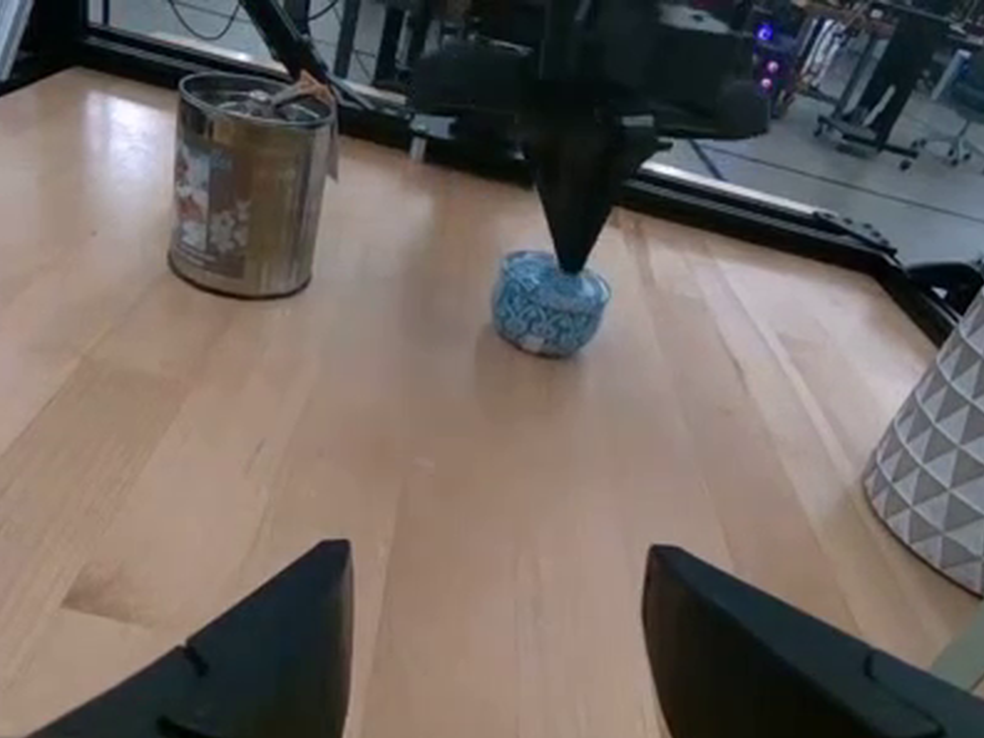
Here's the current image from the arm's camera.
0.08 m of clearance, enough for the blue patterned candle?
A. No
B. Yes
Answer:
B. Yes
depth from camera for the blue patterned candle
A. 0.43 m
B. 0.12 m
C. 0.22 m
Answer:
A. 0.43 m
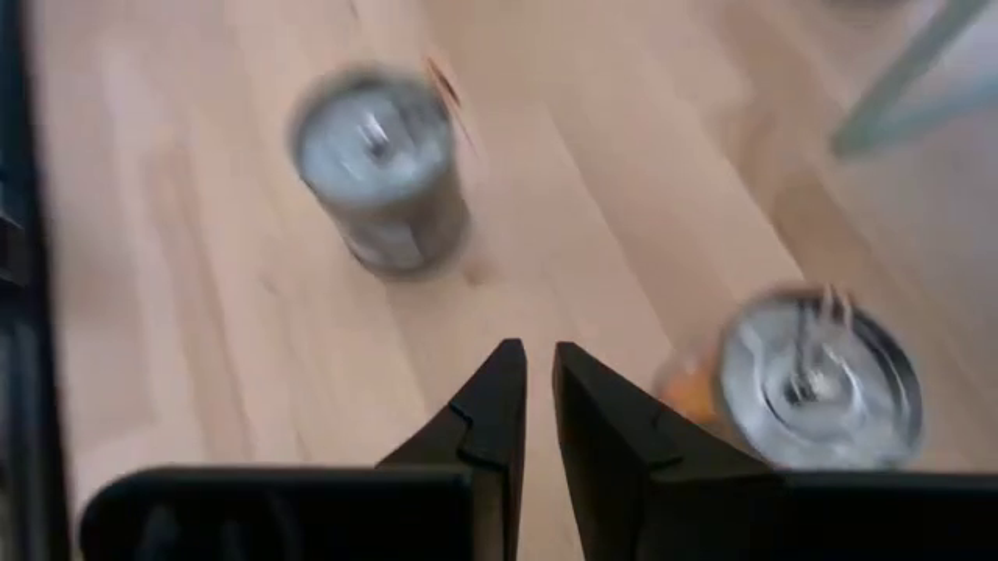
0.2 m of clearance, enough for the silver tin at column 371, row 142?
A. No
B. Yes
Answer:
B. Yes
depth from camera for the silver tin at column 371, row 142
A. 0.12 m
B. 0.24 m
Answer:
B. 0.24 m
